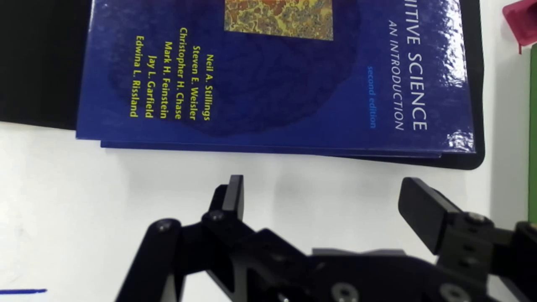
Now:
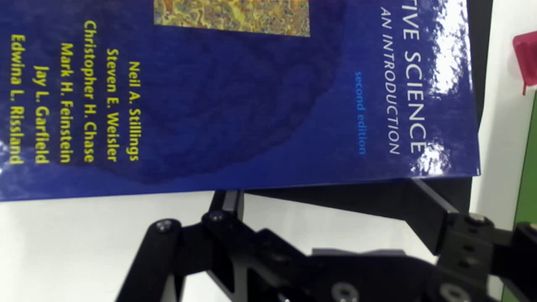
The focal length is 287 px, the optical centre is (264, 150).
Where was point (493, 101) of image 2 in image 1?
[492, 62]
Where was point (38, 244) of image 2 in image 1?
[150, 201]
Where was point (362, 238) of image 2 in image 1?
[393, 184]
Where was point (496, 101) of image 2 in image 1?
[495, 62]
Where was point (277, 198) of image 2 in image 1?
[318, 156]
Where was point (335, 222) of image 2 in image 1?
[368, 173]
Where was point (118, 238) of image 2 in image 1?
[204, 194]
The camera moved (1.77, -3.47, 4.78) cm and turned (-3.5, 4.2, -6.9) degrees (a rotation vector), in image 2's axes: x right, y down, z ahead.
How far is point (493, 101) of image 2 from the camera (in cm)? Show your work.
Same point in image 1: (492, 62)
Lens distortion: small
With the camera's turn undone = (492, 62) rotated by (3.5, -4.2, 6.9) degrees = (472, 74)
Disparity in y = 74 - 101 = -27 px
Pixels from centre = 74 - 150 = -76 px
Depth = (focal length * move down - pixels from centre * move ahead) / disparity = (287 * (-3.47) - (-76) * 4.78) / (-27) = (-995.89 - (-363.28)) / (-27) = -632.61 / (-27) = 23.4 cm
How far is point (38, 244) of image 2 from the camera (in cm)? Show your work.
Same point in image 1: (150, 201)
Lens distortion: small
With the camera's turn undone = (150, 201) rotated by (3.5, -4.2, 6.9) degrees = (121, 169)
Disparity in x = 121 - 38 = 83 px
Pixels from centre = 121 - 264 = -143 px
Depth = (focal length * move right - pixels from centre * move ahead) / disparity = (287 * 1.77 - (-143) * 4.78) / 83 = (507.99 - (-683.54)) / 83 = 1191.53 / 83 = 14.4 cm
